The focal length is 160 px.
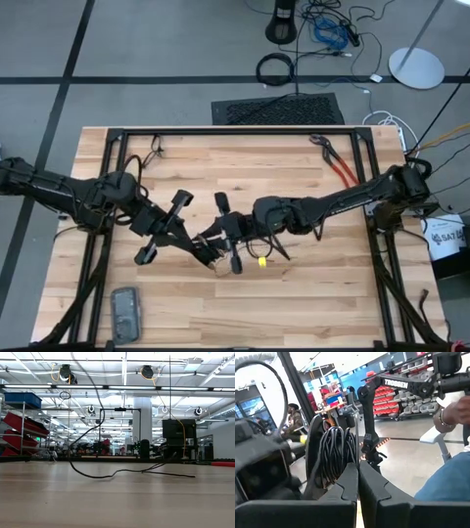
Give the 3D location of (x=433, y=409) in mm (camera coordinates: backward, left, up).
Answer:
(-3243, -1609, 609)

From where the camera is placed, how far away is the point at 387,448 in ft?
9.41

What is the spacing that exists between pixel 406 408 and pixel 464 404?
11.687 ft

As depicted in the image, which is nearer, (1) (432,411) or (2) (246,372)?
(1) (432,411)

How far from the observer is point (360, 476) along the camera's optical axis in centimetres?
8.5

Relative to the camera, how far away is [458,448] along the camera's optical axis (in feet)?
6.84

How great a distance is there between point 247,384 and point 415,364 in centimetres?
443.9

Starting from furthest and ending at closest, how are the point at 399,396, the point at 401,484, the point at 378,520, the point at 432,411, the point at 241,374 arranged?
1. the point at 241,374
2. the point at 399,396
3. the point at 432,411
4. the point at 401,484
5. the point at 378,520

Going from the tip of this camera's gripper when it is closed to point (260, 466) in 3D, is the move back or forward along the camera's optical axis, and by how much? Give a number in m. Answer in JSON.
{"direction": "forward", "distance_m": 0.040}

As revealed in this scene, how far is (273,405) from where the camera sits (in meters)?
4.76

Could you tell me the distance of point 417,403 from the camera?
361.6 centimetres

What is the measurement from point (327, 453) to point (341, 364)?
5.67 metres

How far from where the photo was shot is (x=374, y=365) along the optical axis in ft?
15.65

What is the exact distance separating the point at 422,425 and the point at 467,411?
120.18 inches

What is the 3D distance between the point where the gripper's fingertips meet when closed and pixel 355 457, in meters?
0.01

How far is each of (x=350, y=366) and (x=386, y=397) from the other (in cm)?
194.1

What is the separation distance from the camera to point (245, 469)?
0.14 metres

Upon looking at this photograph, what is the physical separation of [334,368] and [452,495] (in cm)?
540.2

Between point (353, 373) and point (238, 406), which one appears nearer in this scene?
point (238, 406)

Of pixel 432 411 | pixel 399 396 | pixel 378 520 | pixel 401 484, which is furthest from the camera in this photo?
pixel 399 396

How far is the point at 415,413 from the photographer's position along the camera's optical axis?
138.80 inches

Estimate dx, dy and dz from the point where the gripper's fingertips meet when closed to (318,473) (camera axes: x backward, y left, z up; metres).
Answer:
(-0.013, 0.031, -0.006)

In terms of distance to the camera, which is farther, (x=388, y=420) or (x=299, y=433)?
(x=388, y=420)

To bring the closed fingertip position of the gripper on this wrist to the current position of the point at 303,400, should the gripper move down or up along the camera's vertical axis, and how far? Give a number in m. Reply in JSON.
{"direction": "up", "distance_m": 0.176}

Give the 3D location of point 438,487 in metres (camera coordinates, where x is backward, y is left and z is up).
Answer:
(-0.728, -0.385, -0.213)

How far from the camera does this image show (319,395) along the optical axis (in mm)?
5332

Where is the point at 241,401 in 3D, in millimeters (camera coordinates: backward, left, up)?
(-4382, 3216, 1124)
